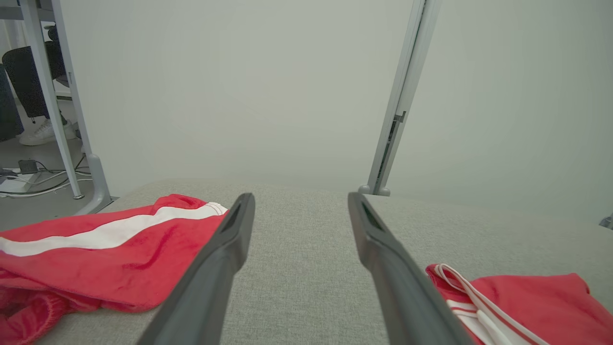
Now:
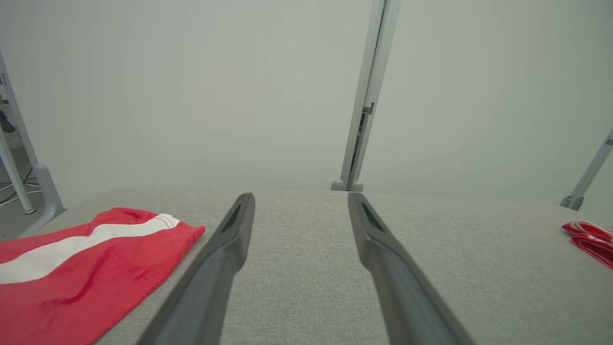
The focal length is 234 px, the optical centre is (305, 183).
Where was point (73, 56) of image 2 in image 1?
[132, 59]
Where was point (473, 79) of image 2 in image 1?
[509, 91]
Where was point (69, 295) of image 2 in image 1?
[141, 262]
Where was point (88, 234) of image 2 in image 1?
[153, 213]
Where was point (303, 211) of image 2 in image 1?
[336, 209]
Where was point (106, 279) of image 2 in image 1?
[170, 252]
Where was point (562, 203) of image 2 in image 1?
[601, 223]
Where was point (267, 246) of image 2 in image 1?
[305, 237]
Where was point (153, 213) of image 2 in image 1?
[203, 201]
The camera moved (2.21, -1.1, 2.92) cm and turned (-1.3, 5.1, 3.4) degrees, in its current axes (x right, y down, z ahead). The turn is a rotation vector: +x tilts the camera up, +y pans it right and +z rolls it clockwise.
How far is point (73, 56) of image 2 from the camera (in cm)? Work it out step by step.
Same point in image 1: (132, 59)
Lens distortion: too large to triangulate
Depth by eye ≈ 54.9 cm
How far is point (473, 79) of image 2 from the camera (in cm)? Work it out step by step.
Same point in image 1: (509, 91)
Lens distortion: too large to triangulate
Depth by eye ≈ 67.8 cm
